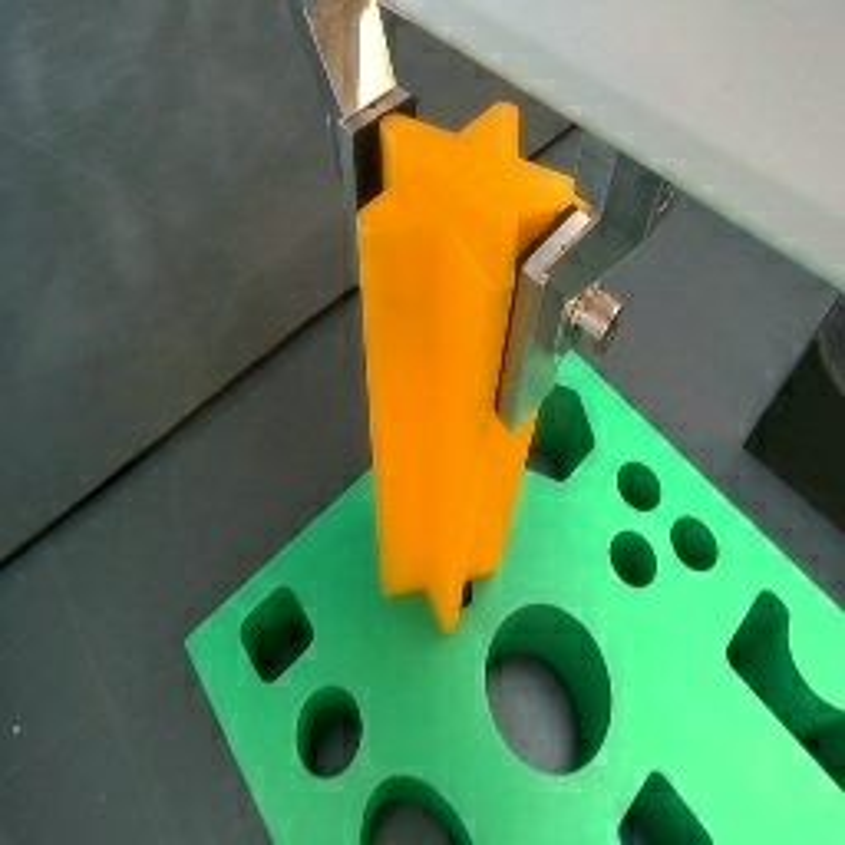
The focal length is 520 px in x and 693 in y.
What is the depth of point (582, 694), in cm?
24.4
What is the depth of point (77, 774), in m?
0.245
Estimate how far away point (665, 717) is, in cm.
21.0
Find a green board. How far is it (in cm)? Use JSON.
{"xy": [701, 675], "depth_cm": 21.8}
